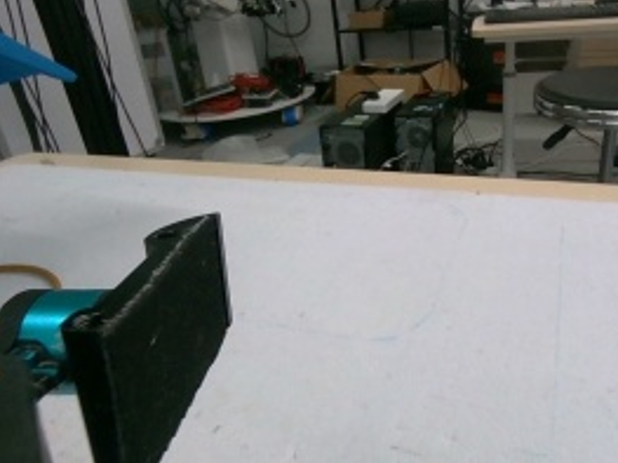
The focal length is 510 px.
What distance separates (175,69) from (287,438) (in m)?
3.112

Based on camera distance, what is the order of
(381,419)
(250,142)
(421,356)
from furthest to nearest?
(250,142)
(421,356)
(381,419)

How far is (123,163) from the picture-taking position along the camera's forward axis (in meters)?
0.641

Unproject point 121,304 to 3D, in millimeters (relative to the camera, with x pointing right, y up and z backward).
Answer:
(-24, -9, -70)

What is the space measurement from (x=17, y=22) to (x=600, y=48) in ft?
7.082

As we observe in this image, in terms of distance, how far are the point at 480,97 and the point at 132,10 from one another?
2.063 meters

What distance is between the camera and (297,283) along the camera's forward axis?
0.345 metres

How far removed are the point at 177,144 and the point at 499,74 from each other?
6.113 ft

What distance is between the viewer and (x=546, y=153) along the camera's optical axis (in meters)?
2.140

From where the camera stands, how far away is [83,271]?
1.339 feet

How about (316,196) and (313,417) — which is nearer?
(313,417)

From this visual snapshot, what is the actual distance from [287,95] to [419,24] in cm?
89.7

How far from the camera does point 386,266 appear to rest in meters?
0.345

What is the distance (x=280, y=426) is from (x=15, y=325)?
0.182 m

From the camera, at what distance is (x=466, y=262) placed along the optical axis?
33.5 centimetres

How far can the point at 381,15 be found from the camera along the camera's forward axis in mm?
3028

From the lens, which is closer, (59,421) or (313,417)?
(313,417)

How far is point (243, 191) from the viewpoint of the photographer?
19.76 inches

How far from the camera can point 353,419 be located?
9.31 inches

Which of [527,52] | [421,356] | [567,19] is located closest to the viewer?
[421,356]

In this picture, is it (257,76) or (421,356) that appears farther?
(257,76)

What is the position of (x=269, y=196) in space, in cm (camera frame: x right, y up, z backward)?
(-3.5, 3.3, -48.5)

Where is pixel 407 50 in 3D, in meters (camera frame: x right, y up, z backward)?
(0.656, 1.200, -3.303)
